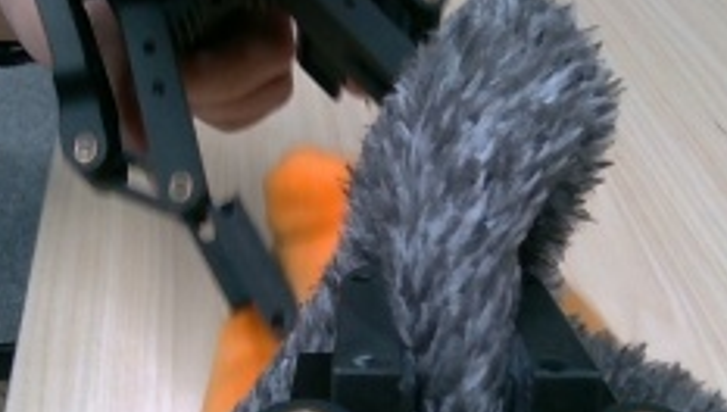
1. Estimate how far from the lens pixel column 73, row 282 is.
11.1 in
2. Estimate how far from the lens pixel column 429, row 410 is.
3.0 in
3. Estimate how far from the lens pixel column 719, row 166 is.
13.3 in
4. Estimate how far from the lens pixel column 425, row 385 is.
3.1 in
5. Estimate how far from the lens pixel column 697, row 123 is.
14.4 in
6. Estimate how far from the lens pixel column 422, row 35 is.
7.0 in
